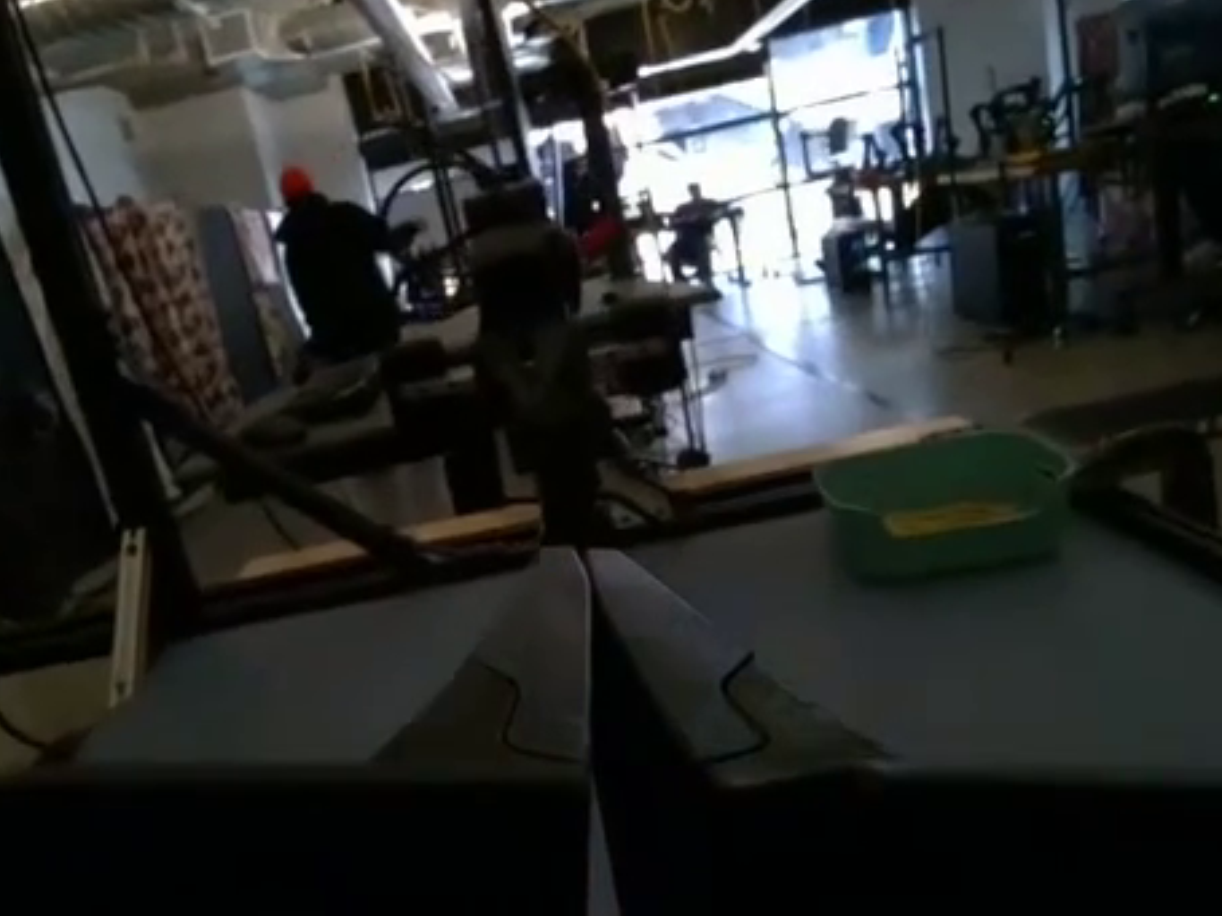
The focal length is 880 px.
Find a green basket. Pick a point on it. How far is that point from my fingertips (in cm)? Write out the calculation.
Where the fingertips would meet: pixel (588, 589), depth ≈ 10.9 cm
Green basket: pixel (954, 500), depth ≈ 65.5 cm
Ahead = object depth − fingertip depth = 65.5 − 10.9 = 54.6 cm
Right of the fingertips ≈ 32.9 cm
Down from the fingertips ≈ 2.7 cm
Total distance = √(ahead² + right² + down²) = √(54.6² + 32.9² + 2.7²) = 63.8 cm
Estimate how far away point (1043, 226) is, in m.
4.445
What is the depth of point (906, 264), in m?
5.115
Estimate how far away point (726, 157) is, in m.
4.877
